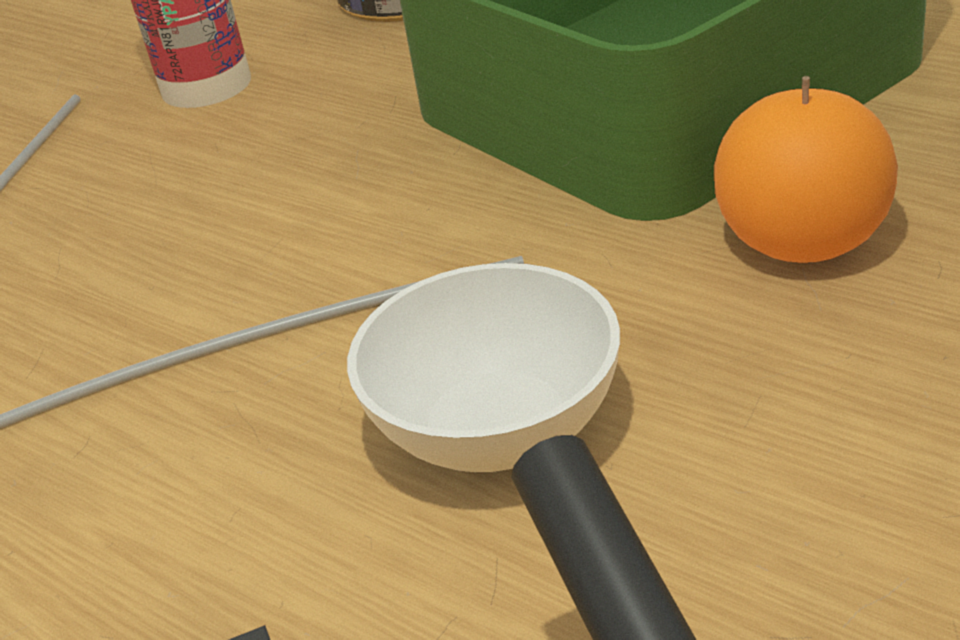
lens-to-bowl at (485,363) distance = 46.5 cm
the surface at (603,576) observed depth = 30.0 cm
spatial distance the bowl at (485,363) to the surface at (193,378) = 11.7 cm
